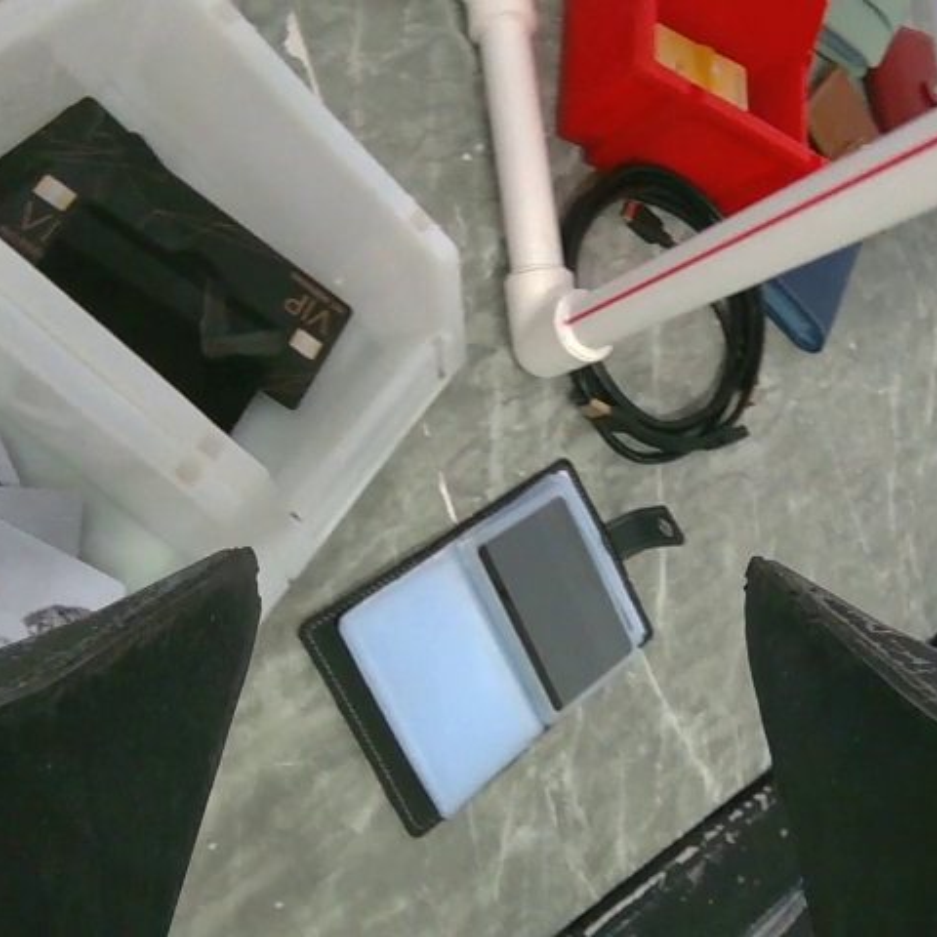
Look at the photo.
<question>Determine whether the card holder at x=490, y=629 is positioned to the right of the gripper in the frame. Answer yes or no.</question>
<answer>No</answer>
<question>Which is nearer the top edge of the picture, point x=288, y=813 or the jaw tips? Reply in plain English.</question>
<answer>The jaw tips are closer to the top edge than point x=288, y=813.</answer>
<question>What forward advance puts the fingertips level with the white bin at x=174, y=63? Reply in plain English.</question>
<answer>Approx. 210 millimeters.</answer>
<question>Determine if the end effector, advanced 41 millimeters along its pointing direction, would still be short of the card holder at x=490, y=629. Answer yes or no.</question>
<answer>Yes</answer>
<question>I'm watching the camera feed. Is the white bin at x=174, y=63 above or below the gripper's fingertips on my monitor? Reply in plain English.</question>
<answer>In the image, the white bin at x=174, y=63 is above the gripper's fingertips.</answer>
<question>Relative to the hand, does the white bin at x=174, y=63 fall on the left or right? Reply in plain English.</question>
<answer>Left, no doubt.</answer>
